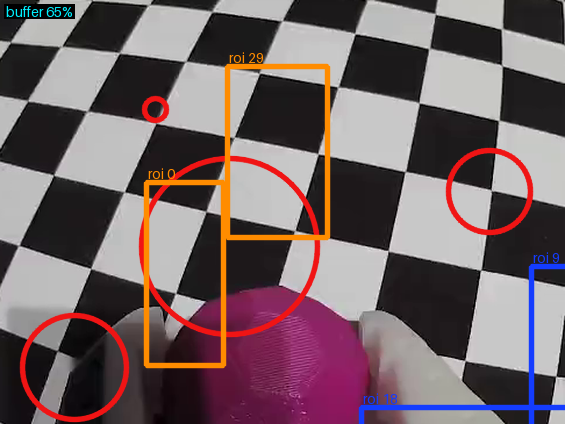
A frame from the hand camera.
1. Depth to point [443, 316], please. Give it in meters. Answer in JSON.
{"answer_m": 0.123}
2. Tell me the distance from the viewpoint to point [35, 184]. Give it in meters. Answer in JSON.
{"answer_m": 0.145}
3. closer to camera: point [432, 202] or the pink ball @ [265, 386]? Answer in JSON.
{"answer": "pink ball @ [265, 386]"}
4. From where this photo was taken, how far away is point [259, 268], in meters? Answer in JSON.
{"answer_m": 0.131}
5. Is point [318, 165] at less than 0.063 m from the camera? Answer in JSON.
{"answer": false}
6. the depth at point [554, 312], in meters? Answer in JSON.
{"answer_m": 0.121}
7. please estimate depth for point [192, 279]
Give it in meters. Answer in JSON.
{"answer_m": 0.131}
